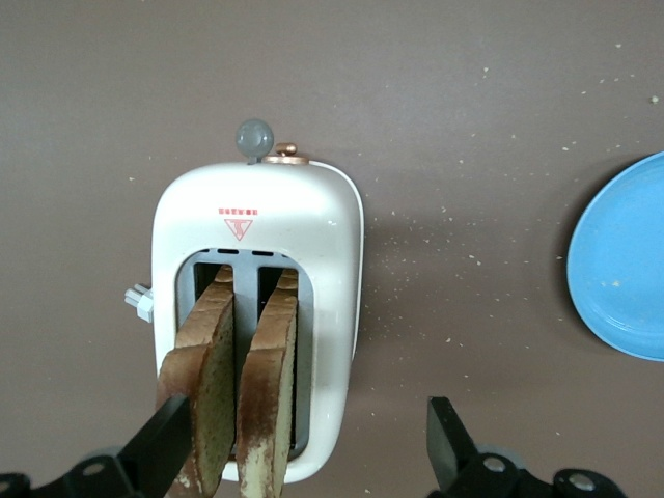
Query: Please report the distance between the fingertips and the blue plate seen at <616, 249>. Answer in cm. Roughly is fine. Answer in a sentence.
Result: The Euclidean distance from the gripper fingertips to the blue plate seen at <616, 249> is 35 cm.
